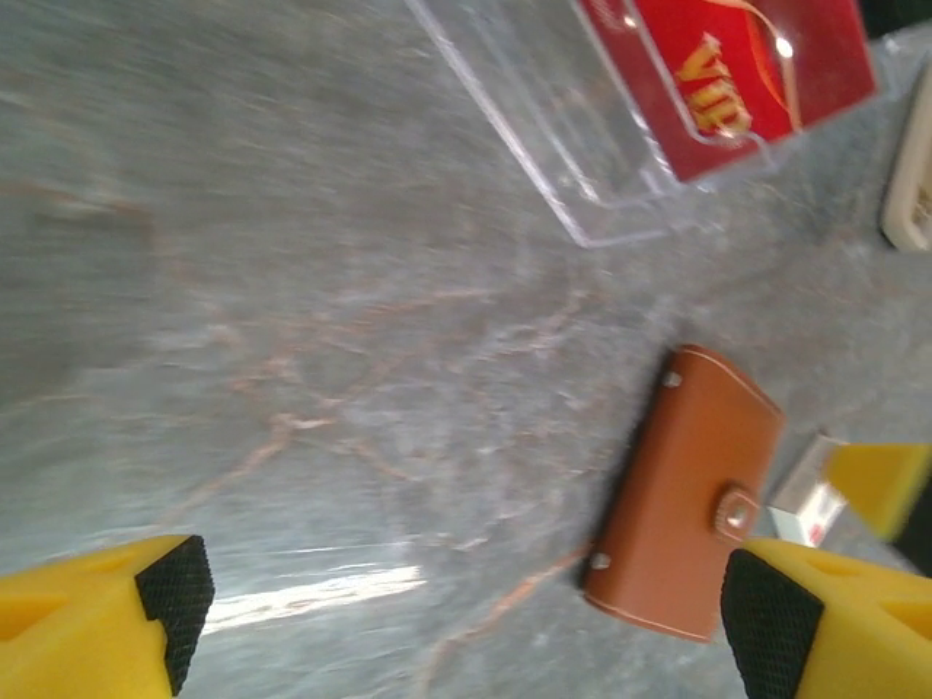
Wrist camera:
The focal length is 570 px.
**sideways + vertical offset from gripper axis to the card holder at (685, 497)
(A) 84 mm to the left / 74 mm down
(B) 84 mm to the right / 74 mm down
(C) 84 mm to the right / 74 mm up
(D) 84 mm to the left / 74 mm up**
(B)

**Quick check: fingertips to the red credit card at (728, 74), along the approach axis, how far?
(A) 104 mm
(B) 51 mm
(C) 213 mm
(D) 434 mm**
(A)

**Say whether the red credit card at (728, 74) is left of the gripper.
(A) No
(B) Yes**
(A)

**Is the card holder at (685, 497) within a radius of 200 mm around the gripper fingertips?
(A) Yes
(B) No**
(A)

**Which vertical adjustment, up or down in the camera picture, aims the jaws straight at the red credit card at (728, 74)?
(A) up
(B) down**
(A)

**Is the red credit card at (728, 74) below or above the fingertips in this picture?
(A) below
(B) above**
(B)

